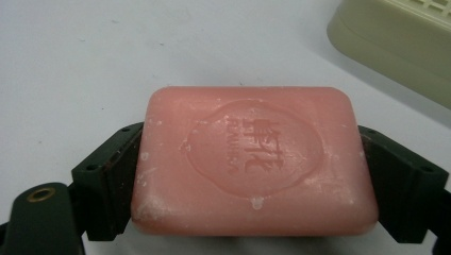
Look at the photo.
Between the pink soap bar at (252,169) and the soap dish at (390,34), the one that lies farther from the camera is the soap dish.
